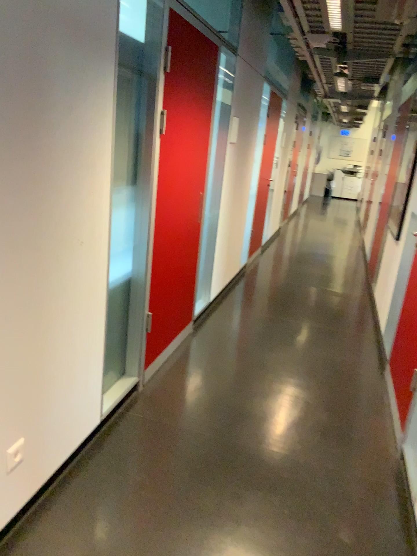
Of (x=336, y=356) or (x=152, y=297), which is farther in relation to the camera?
(x=336, y=356)

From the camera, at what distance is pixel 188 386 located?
9.59 ft

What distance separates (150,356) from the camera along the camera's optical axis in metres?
2.96

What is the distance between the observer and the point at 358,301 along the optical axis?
4977 millimetres

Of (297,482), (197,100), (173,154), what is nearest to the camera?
(297,482)

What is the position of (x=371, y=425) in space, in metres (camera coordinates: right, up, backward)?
(0.96, -0.90, -2.70)

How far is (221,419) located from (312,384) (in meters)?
0.80

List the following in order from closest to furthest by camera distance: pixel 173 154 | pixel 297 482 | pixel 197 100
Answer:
1. pixel 297 482
2. pixel 173 154
3. pixel 197 100

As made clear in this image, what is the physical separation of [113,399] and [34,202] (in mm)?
1387

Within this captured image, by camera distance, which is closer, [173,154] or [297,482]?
[297,482]

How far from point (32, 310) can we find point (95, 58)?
0.96m

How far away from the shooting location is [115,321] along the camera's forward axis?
2537mm

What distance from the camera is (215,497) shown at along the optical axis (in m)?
2.03

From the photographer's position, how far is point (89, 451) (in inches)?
89.0

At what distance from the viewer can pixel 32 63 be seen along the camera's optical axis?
139 cm

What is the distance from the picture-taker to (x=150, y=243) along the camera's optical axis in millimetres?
2592

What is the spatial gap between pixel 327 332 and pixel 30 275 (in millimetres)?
3022

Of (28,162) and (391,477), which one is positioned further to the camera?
(391,477)

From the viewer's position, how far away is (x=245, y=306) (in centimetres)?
448

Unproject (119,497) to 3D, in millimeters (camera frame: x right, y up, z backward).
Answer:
(-377, -962, -1972)

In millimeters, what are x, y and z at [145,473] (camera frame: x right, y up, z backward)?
(-286, -928, -2127)

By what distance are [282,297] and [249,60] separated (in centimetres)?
235

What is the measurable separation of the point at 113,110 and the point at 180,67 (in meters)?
0.83
